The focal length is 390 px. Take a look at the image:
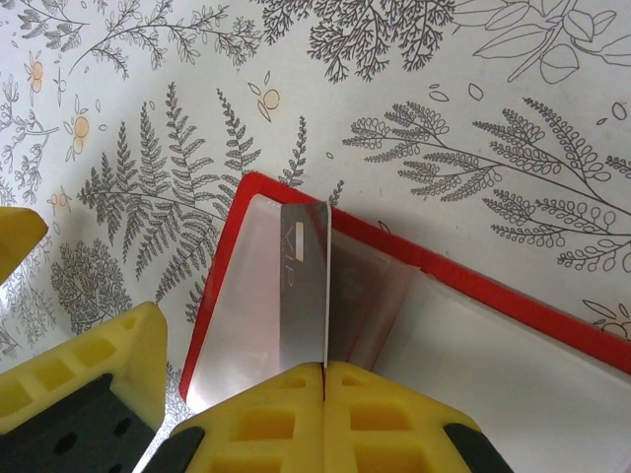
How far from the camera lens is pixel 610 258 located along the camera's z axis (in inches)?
3.76

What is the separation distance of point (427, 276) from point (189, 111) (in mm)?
121

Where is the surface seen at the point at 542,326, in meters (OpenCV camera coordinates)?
(0.059, 0.024, 0.101)

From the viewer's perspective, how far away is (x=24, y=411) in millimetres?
96

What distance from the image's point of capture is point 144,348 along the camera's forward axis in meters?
0.123

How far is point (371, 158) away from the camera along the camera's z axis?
12.6cm

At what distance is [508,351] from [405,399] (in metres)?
0.046

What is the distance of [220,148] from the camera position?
0.157 meters

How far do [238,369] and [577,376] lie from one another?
0.361ft

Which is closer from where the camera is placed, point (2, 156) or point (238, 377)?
point (238, 377)

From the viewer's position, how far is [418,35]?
0.117 meters

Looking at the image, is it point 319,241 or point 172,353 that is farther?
point 172,353

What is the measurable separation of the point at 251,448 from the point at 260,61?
0.133 m

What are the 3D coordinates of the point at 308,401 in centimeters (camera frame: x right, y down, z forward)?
(-0.2, 3.1, 7.1)

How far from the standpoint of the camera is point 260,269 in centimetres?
14.0

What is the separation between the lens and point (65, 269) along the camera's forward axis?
0.717 feet

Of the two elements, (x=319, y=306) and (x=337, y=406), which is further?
(x=319, y=306)

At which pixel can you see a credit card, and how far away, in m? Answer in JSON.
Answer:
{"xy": [303, 287], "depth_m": 0.096}
